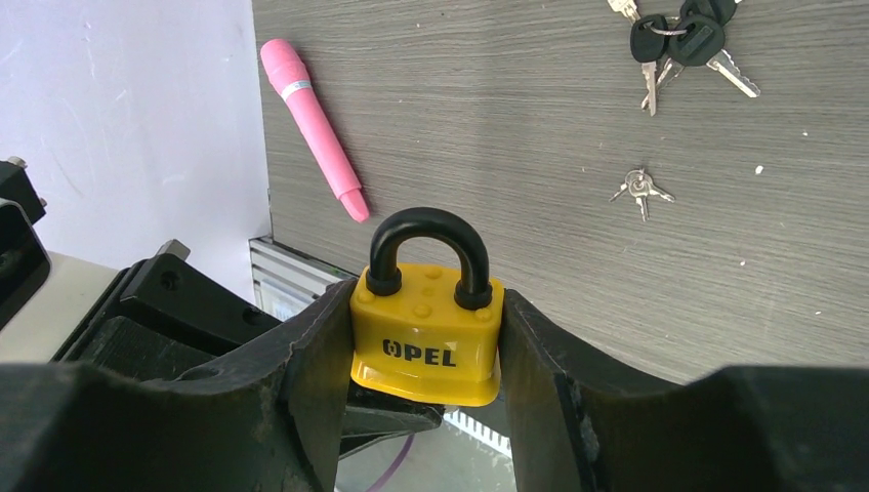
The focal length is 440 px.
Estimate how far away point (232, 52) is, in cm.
64.1
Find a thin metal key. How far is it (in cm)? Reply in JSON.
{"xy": [637, 185], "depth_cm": 32.4}
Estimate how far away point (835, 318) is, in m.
0.271
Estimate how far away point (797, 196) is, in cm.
26.9
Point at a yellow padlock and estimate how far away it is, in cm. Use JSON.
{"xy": [426, 308], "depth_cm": 12.4}
